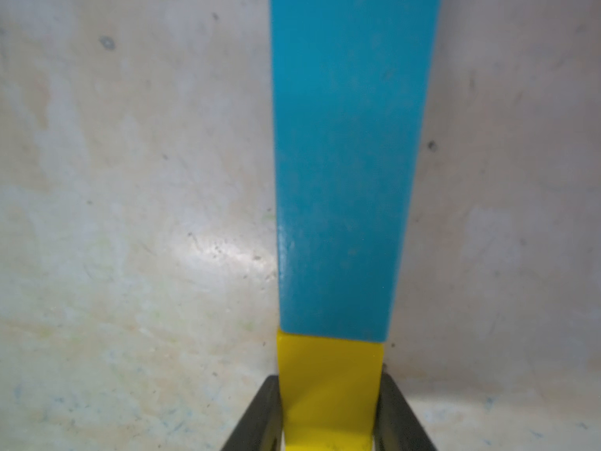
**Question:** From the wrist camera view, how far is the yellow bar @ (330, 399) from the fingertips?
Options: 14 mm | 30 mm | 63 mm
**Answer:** 14 mm

